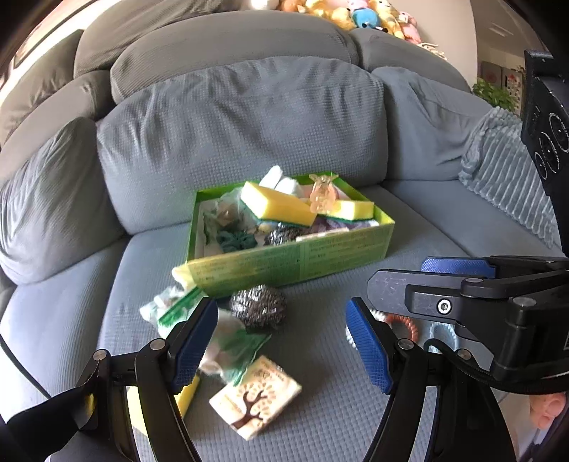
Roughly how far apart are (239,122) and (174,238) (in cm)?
24.9

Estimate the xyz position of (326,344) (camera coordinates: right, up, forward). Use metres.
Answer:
(0.046, -0.108, 0.210)

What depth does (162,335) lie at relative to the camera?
188 mm

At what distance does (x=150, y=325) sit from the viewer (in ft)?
0.775

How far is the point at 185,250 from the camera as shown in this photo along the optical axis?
35.4cm

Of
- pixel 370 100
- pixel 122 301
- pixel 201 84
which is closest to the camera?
pixel 122 301

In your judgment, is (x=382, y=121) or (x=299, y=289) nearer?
(x=299, y=289)

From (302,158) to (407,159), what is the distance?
33.4 cm

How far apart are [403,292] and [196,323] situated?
8.4cm

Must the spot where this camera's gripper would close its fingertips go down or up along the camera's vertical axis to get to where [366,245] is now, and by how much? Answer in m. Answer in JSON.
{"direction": "up", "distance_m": 0.031}

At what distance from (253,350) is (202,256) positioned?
17.4 cm

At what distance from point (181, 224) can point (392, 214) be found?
439mm

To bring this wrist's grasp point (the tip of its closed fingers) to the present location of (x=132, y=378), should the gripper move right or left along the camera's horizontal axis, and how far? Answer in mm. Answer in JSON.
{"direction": "left", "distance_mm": 53}

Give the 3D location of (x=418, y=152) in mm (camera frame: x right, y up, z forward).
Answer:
(375, 247, 479)

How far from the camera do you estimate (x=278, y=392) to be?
157 millimetres

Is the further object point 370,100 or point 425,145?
point 425,145

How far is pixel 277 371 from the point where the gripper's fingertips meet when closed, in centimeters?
9.1

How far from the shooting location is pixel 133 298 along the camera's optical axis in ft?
0.896

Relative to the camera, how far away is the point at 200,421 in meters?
0.146

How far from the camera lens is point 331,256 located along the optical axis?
263 mm

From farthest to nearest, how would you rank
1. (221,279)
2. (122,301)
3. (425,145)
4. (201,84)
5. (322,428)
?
(425,145) > (201,84) > (122,301) > (221,279) > (322,428)

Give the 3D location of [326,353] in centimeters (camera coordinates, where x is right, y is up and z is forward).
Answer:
(4.6, -11.5, 20.2)

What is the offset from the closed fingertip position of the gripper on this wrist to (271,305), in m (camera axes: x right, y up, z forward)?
(-0.010, -0.027, 0.078)

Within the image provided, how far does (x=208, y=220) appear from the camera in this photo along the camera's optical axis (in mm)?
316

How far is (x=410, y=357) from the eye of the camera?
0.060m

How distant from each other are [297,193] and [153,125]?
0.291 meters

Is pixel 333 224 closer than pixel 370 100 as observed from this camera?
Yes
